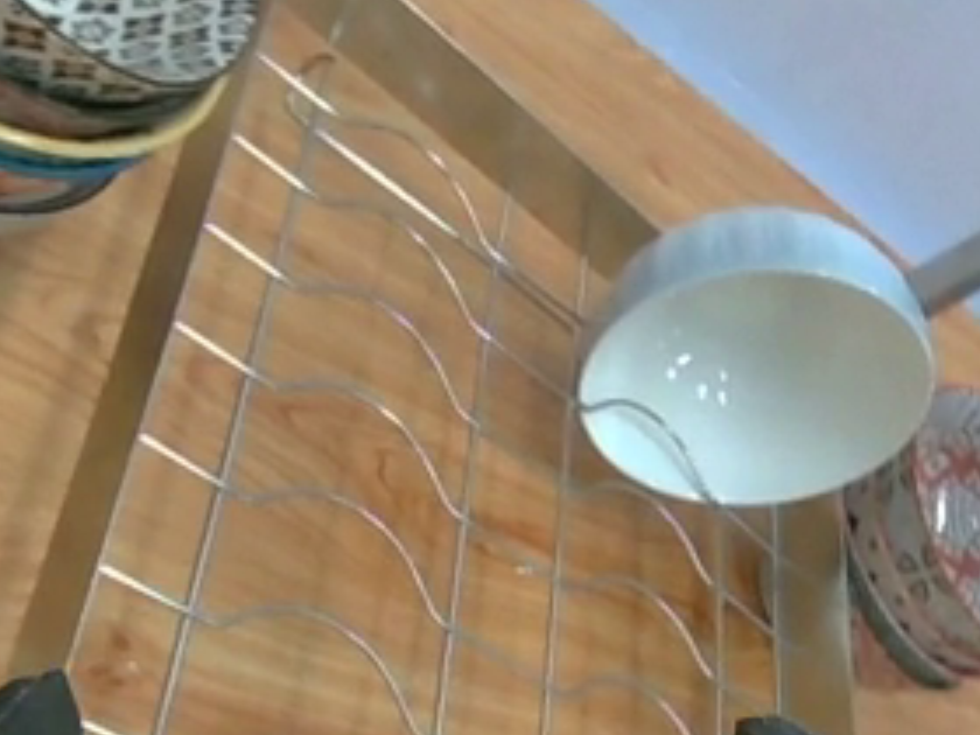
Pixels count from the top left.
The white bowl seen at (754, 372): how wide (cm)?
=> 11.4cm
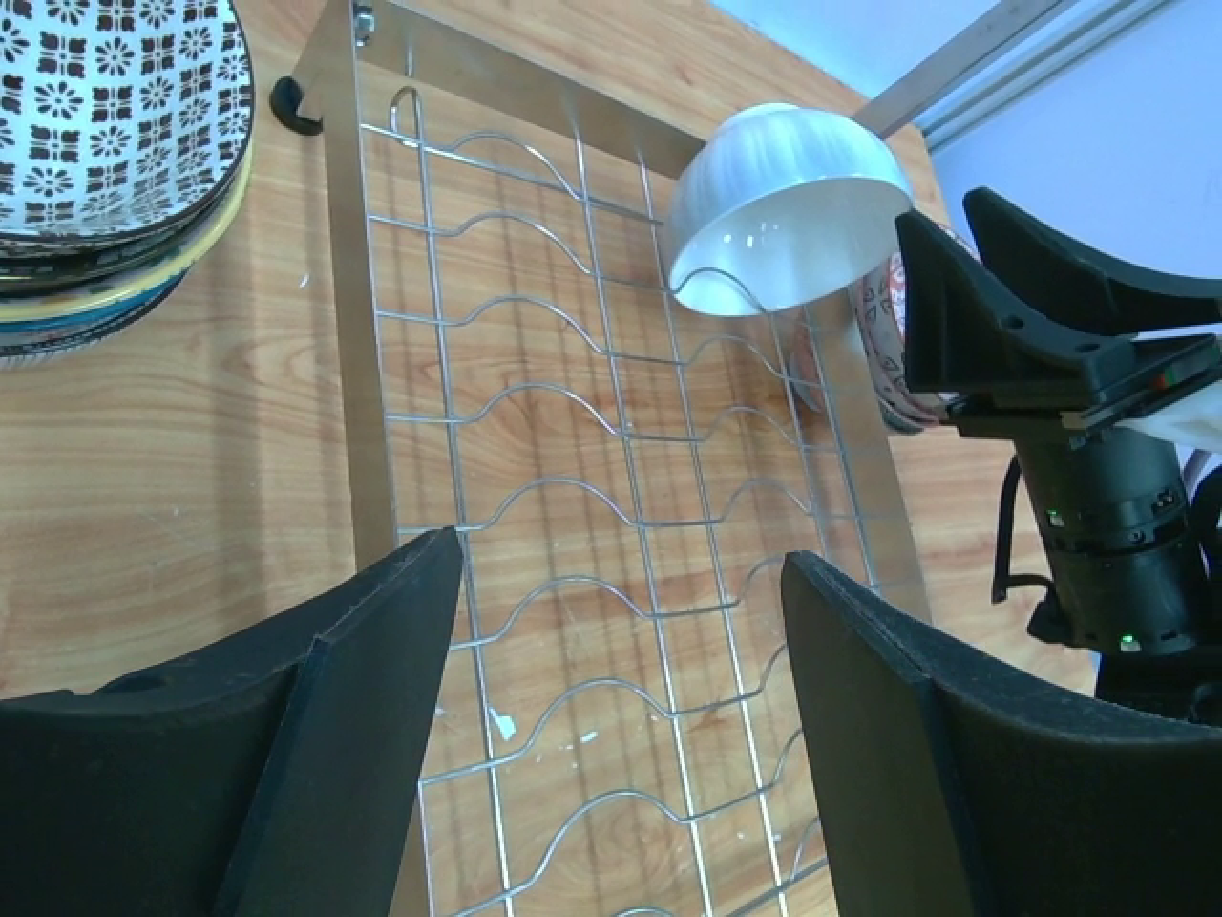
The plain white glazed ceramic bowl seen at (795, 163): how wide (cm)?
=> 10.6cm
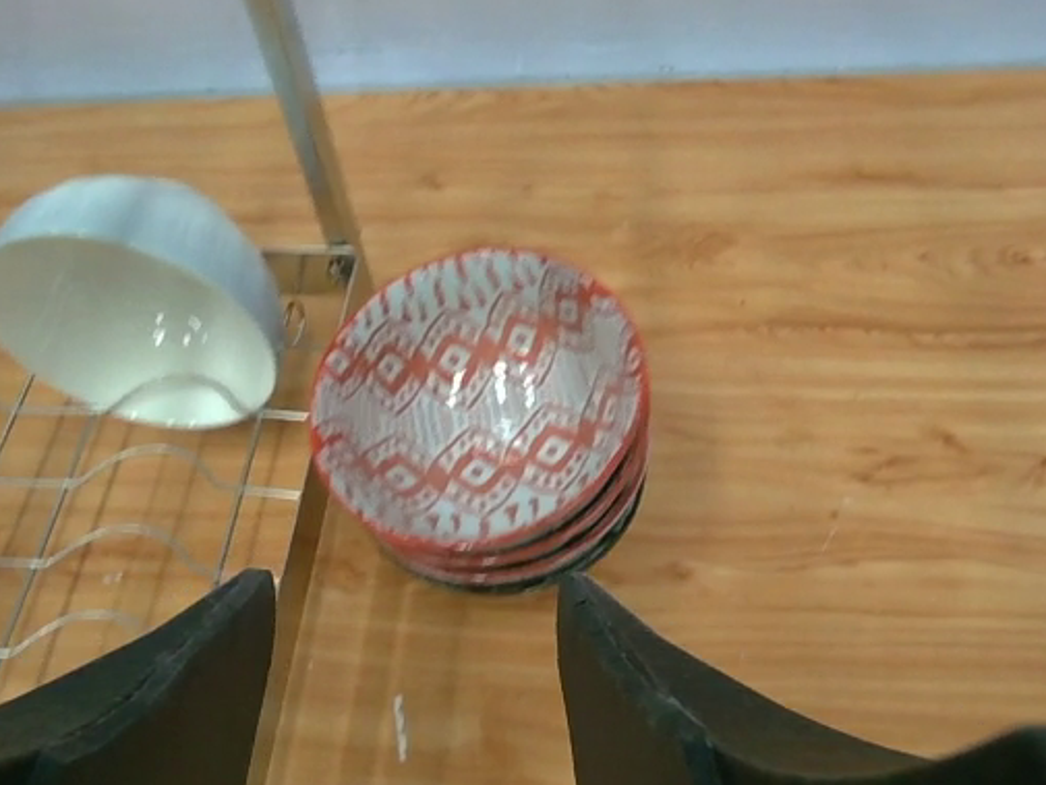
The top bowl seen at (479, 400): how wide (cm)?
=> 11.7cm
